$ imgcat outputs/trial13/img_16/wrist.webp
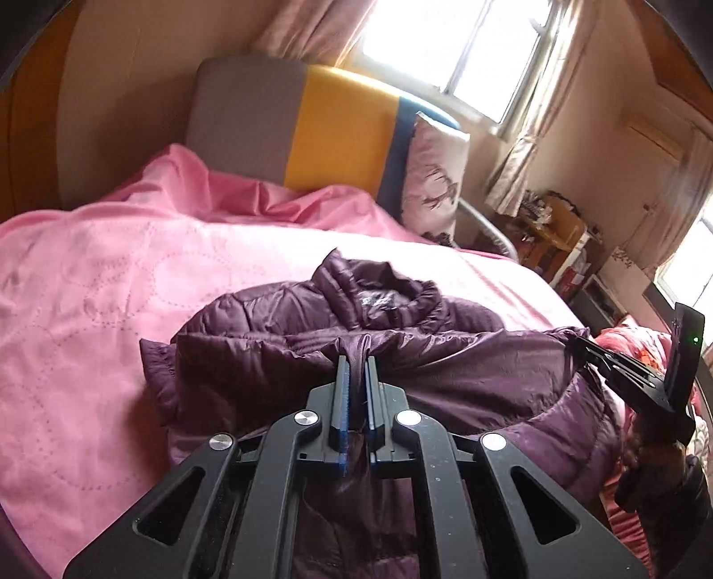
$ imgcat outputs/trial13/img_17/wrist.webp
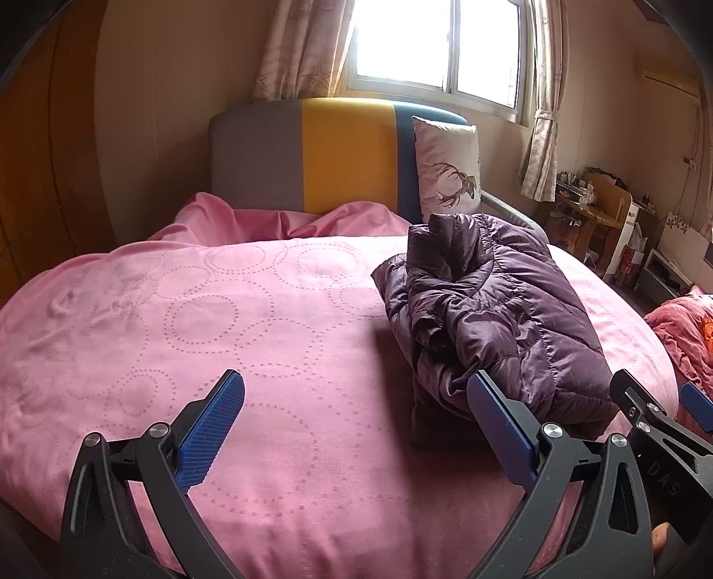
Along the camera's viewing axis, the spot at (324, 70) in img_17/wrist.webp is 87 cm out.
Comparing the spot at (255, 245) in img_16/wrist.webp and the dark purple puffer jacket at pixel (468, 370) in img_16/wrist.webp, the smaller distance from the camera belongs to the dark purple puffer jacket at pixel (468, 370) in img_16/wrist.webp.
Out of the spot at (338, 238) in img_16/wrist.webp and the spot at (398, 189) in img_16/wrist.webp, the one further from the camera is the spot at (398, 189) in img_16/wrist.webp.
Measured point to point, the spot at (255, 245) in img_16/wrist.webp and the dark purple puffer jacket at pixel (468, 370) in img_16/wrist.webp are 32 cm apart.
